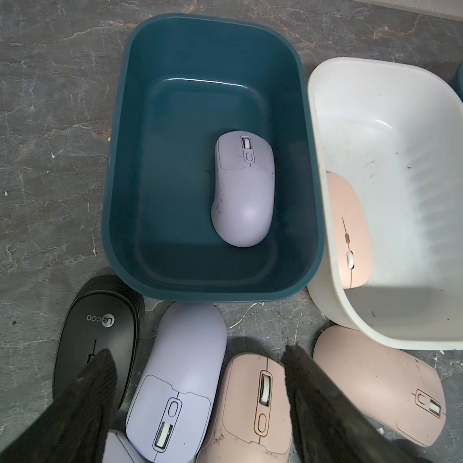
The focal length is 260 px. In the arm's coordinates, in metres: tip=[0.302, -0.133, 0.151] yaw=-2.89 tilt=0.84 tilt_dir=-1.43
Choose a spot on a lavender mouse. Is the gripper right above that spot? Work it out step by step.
Lavender mouse: pixel (180, 381)
Going straight down, the gripper lands at: (184, 346)
Gap right in the image ≈ -0.003 m
Gap up in the image ≈ -0.022 m
Image right, in the arm's axes = (cos(yaw), sin(yaw)) = (cos(-2.89), sin(-2.89)) = (-0.969, -0.249)
Image up, in the arm's axes = (-sin(yaw), cos(yaw)) = (0.249, -0.969)
Move = gap right × image right + gap up × image up = -0.003 × (-0.969, -0.249) + (-0.022) × (0.249, -0.969) = (-0.003, 0.022) m
Target = tip + move = (0.302, -0.133) + (-0.003, 0.022) = (0.299, -0.111) m
Length of the move = √((-0.003)² + 0.022²) = 0.022 m
Lined up (within 0.02 m)? 0.022 ≥ 0.02, so no
